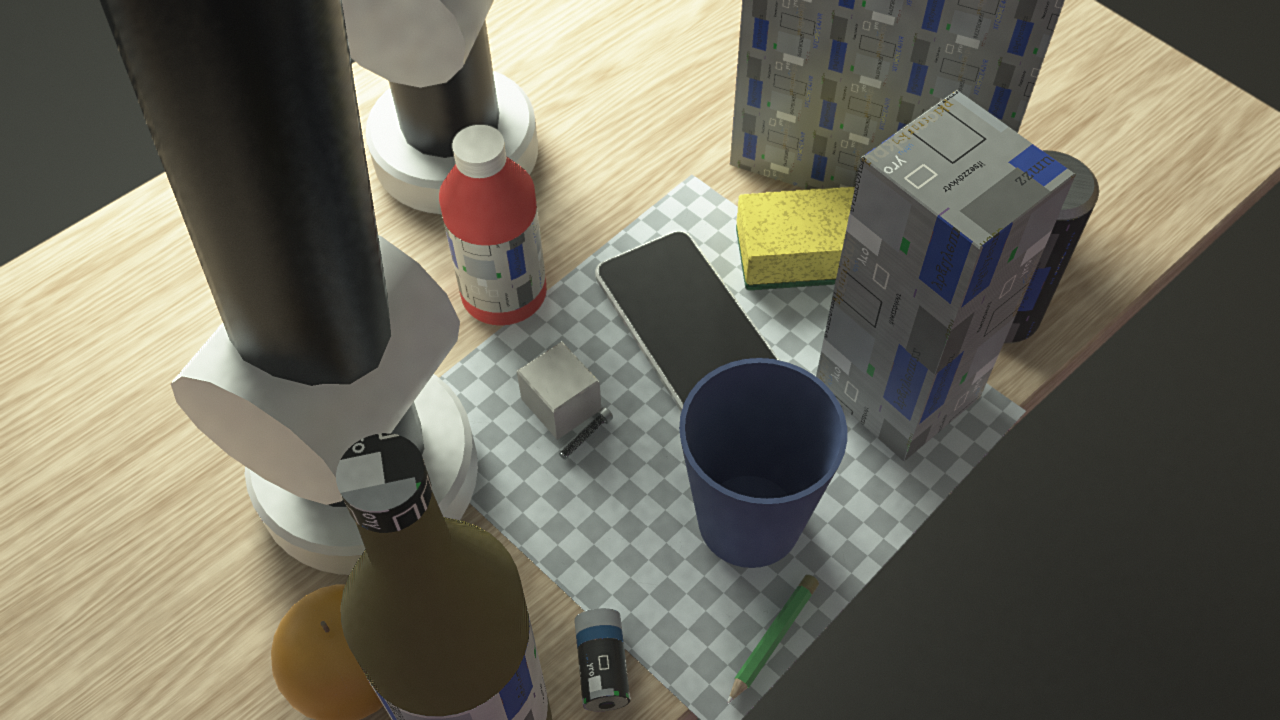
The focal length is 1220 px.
whats closer to the camera the box at pixel (x=935, y=268) or the sponge at pixel (x=792, y=237)
[1] the sponge [2] the box
2
Distance from the bolt at pixel (x=587, y=432) to the sponge at pixel (x=792, y=237)?
[1] 18.9 cm [2] 4.2 cm [3] 8.9 cm
1
Please determine whether the spot at pixel (x=844, y=351) is closer to the camera than the spot at pixel (x=386, y=545).
[1] Yes [2] No
2
What's the camera depth reading for the phone at pixel (x=679, y=311)?
[1] 81.0 cm [2] 25.8 cm [3] 45.7 cm
1
From where this photo was taken, how far away is the spot at pixel (x=741, y=257)?
[1] 24.1 cm [2] 44.9 cm [3] 83.8 cm
3
When you look at this picture and think about how far things are from the camera, which would you say is nearer, the spot at pixel (x=753, y=667) or the spot at pixel (x=741, y=63)?
[1] the spot at pixel (x=753, y=667) [2] the spot at pixel (x=741, y=63)
1
Is the spot at pixel (x=1160, y=718) located more distant from the camera compared to the spot at pixel (x=551, y=500)?
[1] Yes [2] No
1
